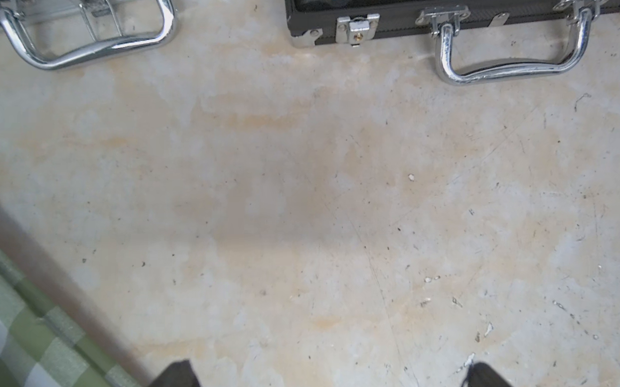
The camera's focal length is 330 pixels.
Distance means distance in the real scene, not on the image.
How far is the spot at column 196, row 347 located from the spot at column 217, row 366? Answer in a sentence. In the real scene, the spot at column 196, row 347 and the spot at column 217, row 366 are separated by 0.7 inches, point to point.
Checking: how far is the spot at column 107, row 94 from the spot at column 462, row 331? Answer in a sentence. The spot at column 107, row 94 and the spot at column 462, row 331 sit about 10.7 inches from each other.
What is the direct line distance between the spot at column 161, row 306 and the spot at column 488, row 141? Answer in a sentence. Between the spot at column 161, row 306 and the spot at column 488, row 141, the distance is 9.2 inches.
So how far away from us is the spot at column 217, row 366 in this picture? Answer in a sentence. The camera is separated from the spot at column 217, row 366 by 8.2 inches.
